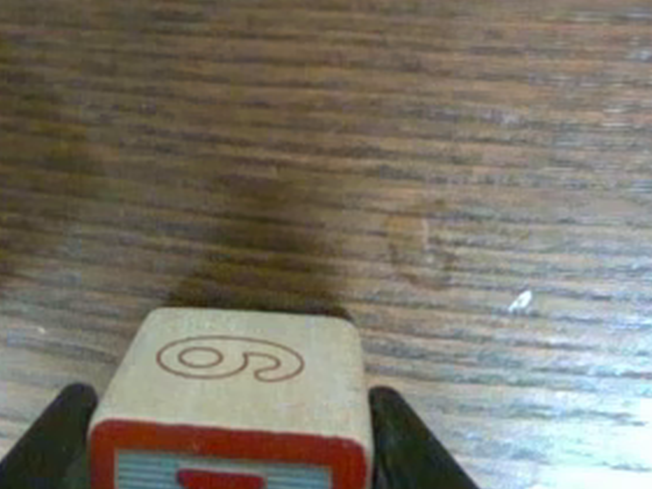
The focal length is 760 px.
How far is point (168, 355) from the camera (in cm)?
9.0
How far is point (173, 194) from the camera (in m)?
0.108
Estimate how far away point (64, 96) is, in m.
0.108
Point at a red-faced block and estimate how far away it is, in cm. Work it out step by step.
Location: (234, 415)
Edges: (91, 440), (369, 440)
Size in pixels = 369 - 91 = 278 px
Real size ≈ 2.7 cm
Depth = focal length * real size / size in pixels = 760 * 2.7 / 278 = 7.4 cm
